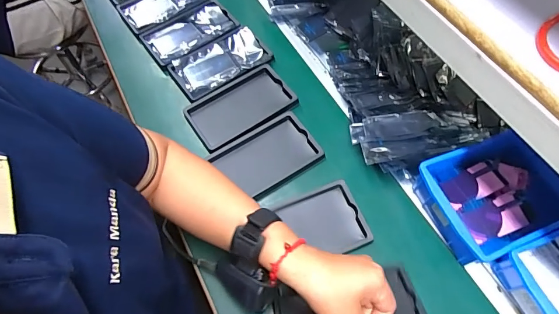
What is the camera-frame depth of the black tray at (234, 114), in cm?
56.5
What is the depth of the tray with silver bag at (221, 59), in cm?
61.4
